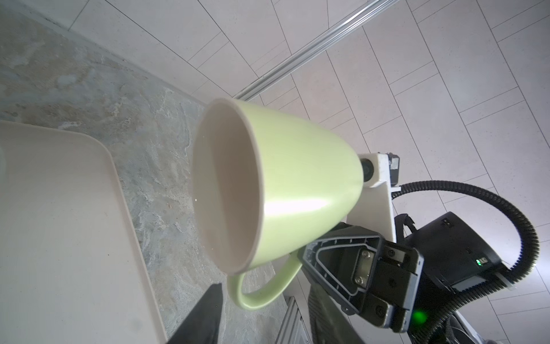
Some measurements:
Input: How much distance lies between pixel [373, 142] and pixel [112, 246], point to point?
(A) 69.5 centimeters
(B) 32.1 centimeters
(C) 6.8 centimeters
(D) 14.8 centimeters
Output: A
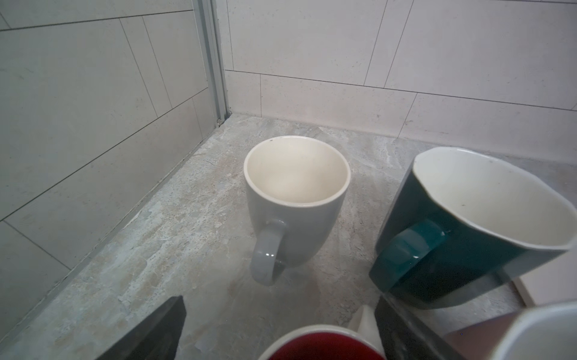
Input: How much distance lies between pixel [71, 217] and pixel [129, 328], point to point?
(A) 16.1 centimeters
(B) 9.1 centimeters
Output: A
